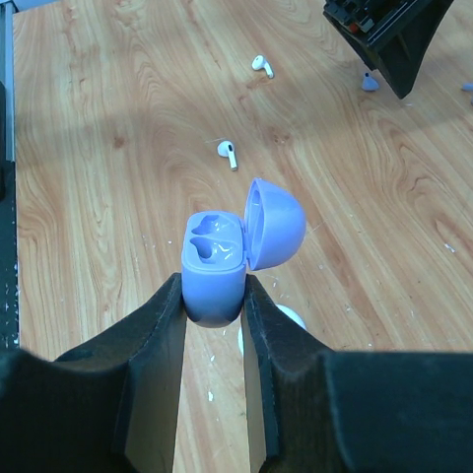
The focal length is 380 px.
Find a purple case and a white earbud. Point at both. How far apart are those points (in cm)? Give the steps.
Purple case: at (220, 245), depth ≈ 12.2 cm
White earbud: at (259, 63), depth ≈ 43.6 cm
Gap in the image plane ≈ 20.1 cm
Depth gap = 43.6 − 12.2 = 31.4 cm
Total distance = √(gap in the image plane² + depth gap²) = √(20.1² + 31.4²) = 37.3 cm
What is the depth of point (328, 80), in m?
0.419
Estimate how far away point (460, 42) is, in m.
0.425
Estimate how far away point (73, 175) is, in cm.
39.3
